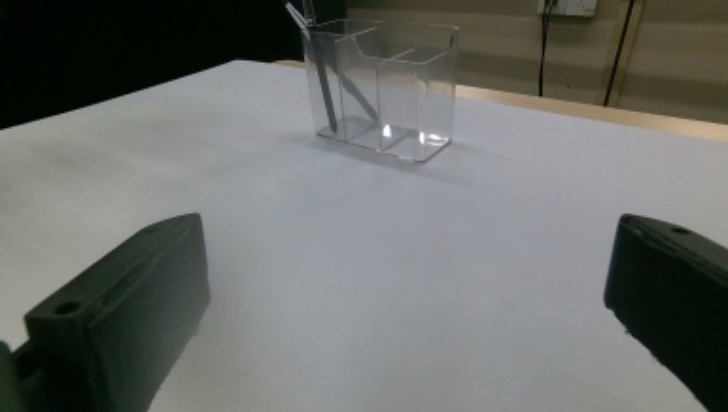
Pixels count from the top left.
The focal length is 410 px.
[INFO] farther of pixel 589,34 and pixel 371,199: Pixel 589,34.
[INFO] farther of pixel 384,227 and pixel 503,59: Pixel 503,59.
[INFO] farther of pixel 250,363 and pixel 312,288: Pixel 312,288.
